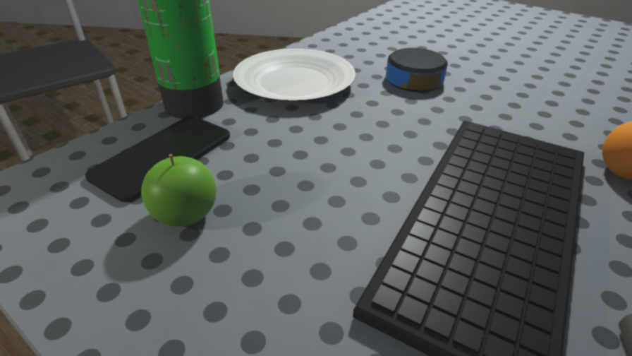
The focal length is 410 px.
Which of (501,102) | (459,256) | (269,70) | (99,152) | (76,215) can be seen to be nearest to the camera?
(459,256)

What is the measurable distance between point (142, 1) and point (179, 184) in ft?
0.750

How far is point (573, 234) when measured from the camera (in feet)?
1.119

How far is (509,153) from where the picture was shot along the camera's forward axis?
1.401 ft

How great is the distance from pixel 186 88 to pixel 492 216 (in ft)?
1.188

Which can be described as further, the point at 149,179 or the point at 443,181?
the point at 443,181

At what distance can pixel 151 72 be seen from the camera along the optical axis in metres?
2.621

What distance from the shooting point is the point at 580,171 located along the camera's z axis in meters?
0.410

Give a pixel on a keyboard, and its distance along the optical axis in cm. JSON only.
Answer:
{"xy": [483, 251], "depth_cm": 32.1}

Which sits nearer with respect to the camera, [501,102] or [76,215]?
[76,215]

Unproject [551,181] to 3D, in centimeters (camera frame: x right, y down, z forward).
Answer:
(22.9, 0.4, 39.5)

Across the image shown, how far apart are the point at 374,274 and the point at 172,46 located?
1.088 ft

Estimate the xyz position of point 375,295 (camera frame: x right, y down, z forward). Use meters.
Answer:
(0.042, 0.083, 0.288)

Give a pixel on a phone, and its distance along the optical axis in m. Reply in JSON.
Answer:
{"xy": [152, 150], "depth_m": 0.441}

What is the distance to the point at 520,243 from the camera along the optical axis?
0.328 m

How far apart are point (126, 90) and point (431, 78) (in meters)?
2.299

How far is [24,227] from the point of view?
1.180 feet

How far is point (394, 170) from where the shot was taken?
430 mm

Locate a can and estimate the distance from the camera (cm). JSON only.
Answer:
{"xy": [416, 69], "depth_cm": 55.2}

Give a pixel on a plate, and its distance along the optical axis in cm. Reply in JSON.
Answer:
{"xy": [294, 74], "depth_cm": 60.6}

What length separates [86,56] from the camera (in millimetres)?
1643
